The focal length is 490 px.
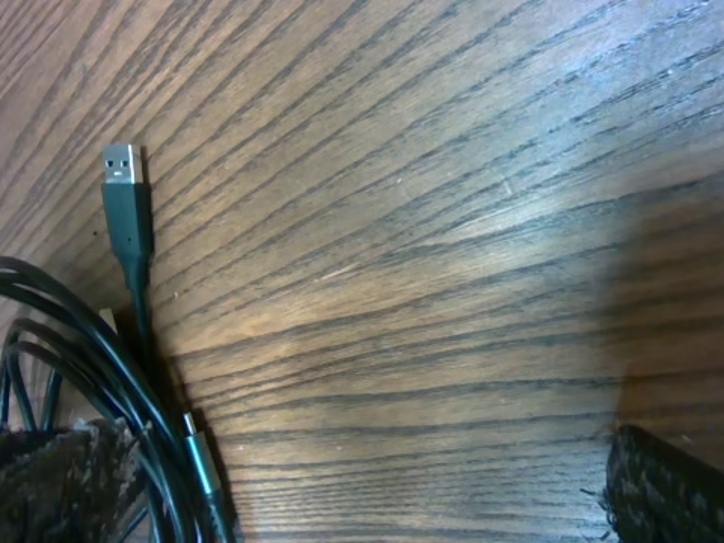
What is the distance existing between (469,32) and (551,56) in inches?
0.74

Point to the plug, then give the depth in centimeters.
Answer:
(121, 166), 16.4 centimeters

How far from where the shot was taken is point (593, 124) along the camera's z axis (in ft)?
0.314

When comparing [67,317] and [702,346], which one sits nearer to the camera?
[702,346]

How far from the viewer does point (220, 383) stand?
165mm

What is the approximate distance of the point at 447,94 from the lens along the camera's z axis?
0.110 metres

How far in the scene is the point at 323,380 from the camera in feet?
0.465

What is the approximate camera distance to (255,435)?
16.0 centimetres

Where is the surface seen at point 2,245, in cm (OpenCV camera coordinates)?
(-16.6, -1.2, 22.7)

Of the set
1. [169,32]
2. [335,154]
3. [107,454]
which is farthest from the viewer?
[169,32]

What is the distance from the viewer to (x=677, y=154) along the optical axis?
3.52 inches

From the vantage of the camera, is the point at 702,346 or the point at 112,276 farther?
the point at 112,276

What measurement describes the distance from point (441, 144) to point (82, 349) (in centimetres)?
14.2

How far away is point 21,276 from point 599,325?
0.183 metres

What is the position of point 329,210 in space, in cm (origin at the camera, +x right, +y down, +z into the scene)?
(-0.9, -1.6, 13.1)

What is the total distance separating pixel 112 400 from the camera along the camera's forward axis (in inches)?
6.59

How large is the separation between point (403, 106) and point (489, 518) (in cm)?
10.4

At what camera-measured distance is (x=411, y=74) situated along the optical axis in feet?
0.373
